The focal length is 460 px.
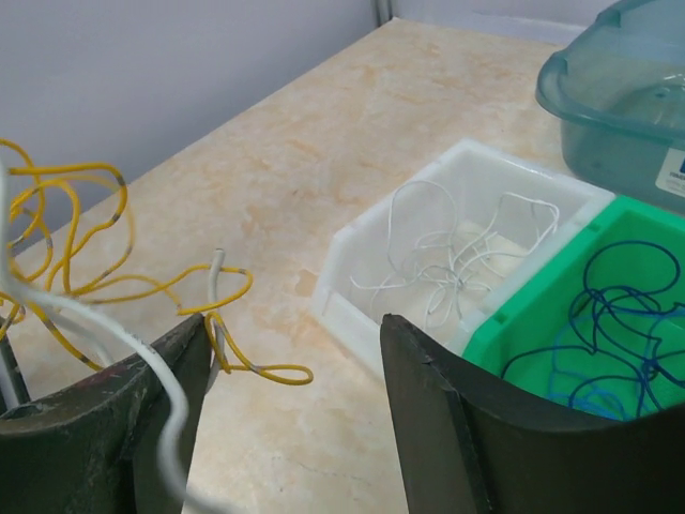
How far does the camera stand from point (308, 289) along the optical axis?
404 mm

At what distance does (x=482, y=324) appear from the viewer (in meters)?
0.259

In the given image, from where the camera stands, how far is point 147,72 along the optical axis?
0.584 metres

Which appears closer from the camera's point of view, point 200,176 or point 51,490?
point 51,490

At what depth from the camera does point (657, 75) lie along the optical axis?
501 millimetres

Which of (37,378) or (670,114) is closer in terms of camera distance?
(37,378)

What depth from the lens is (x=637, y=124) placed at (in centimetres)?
33.9

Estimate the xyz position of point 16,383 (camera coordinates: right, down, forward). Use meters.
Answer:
(-0.293, 0.114, 0.392)

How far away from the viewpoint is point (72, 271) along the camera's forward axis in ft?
1.591

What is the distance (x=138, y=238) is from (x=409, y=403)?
46.1 centimetres

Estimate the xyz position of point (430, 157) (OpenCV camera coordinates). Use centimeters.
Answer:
(9.2, -10.4, 49.5)

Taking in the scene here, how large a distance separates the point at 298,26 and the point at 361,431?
62.1 cm

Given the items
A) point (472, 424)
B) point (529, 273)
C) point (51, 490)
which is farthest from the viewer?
point (529, 273)

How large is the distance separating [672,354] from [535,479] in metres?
0.291

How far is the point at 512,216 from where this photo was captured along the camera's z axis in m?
0.370

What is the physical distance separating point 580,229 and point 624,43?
11.72 inches

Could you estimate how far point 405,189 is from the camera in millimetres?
350
